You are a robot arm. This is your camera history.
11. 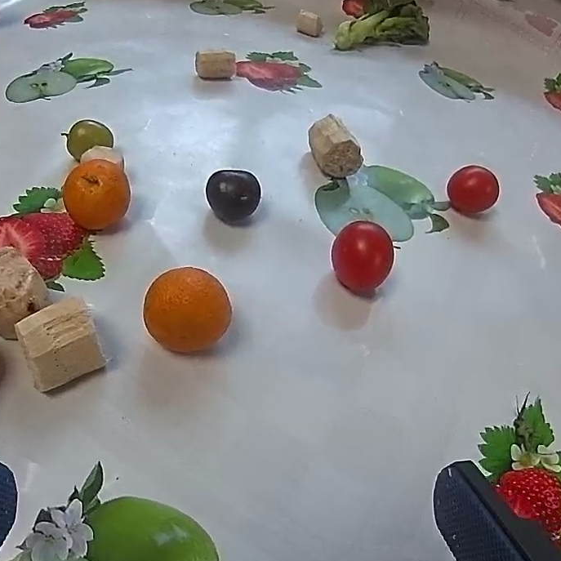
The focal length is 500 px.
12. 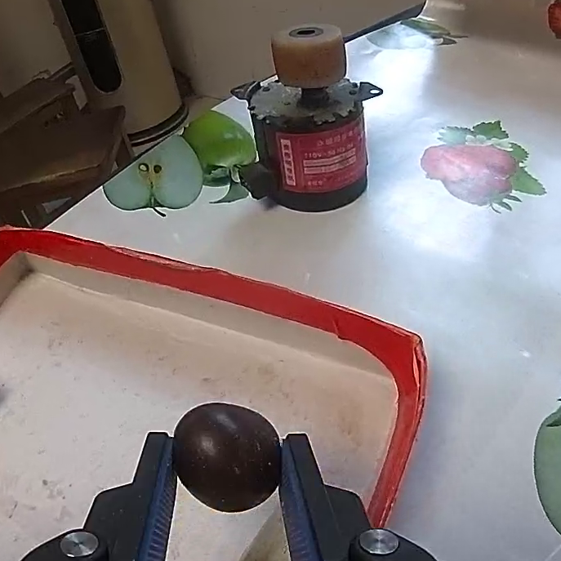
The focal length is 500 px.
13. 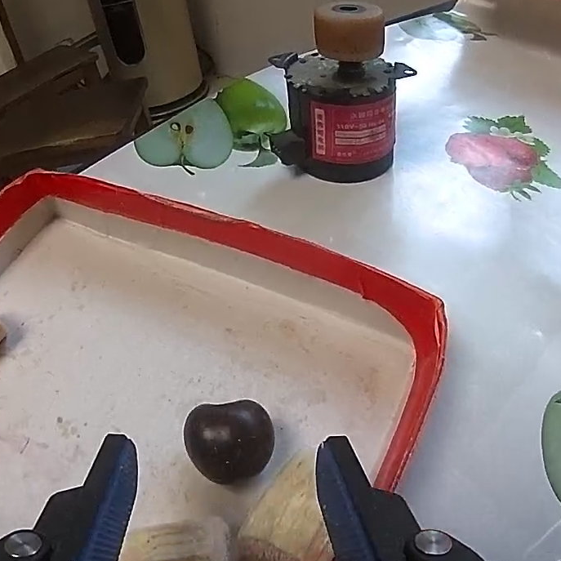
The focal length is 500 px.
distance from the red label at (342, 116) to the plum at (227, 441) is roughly 16.5 centimeters
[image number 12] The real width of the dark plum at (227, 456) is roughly 2.6 centimeters.
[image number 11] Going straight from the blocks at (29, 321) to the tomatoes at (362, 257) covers 14.6 centimeters.
